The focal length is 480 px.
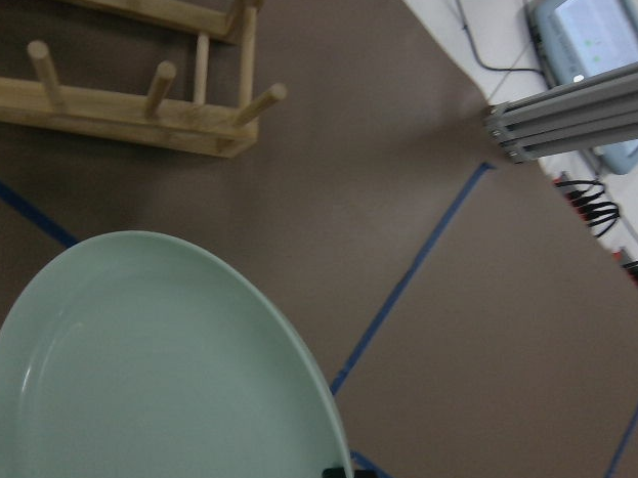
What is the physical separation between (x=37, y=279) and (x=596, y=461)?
617 mm

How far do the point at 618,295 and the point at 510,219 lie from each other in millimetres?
191

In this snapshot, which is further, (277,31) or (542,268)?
(542,268)

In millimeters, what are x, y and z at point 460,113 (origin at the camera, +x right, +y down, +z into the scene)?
(146, -130, 491)

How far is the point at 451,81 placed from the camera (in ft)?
1.602

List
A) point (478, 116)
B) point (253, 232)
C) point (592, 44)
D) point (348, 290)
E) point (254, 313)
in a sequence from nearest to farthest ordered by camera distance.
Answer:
1. point (254, 313)
2. point (253, 232)
3. point (348, 290)
4. point (478, 116)
5. point (592, 44)

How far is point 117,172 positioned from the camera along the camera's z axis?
37.1 cm

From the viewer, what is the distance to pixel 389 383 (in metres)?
0.454

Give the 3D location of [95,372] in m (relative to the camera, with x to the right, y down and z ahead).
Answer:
(-0.101, 0.060, 0.214)

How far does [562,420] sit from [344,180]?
0.373 metres

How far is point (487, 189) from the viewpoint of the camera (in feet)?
1.650

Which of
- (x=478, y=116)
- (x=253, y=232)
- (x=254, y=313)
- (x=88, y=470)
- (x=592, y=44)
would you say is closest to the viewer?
(x=254, y=313)

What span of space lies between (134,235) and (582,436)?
0.564m

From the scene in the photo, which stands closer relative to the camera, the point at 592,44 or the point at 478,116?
the point at 478,116

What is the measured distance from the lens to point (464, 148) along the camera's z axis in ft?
1.615

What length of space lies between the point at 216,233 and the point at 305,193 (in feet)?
0.286

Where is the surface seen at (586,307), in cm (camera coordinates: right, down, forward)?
(31.1, 8.0, 55.4)

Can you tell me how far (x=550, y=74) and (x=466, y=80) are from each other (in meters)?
0.279

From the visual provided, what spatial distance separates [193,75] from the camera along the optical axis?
39.3cm

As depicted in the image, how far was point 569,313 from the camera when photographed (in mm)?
544

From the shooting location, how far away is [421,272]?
469mm

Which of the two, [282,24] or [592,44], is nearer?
[282,24]

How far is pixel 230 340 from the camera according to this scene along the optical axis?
0.631ft
